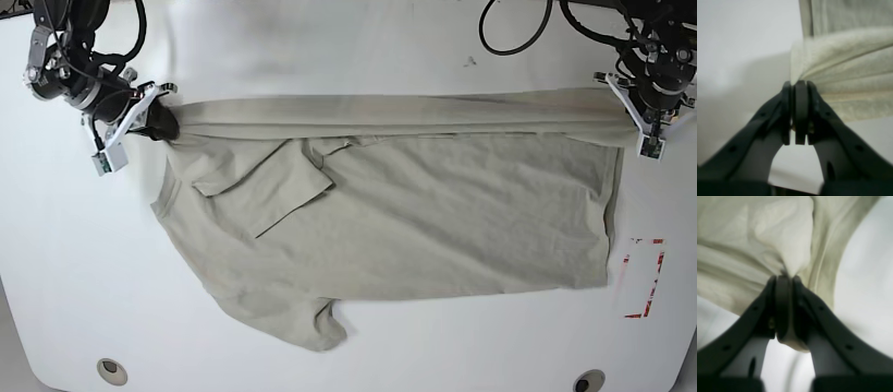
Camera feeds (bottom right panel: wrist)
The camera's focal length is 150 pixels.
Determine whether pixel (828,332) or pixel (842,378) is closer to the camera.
Closer: pixel (842,378)

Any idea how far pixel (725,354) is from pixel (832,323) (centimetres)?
Around 4.8cm, point to point.

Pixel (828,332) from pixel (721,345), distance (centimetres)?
About 4.5cm, straight-line.

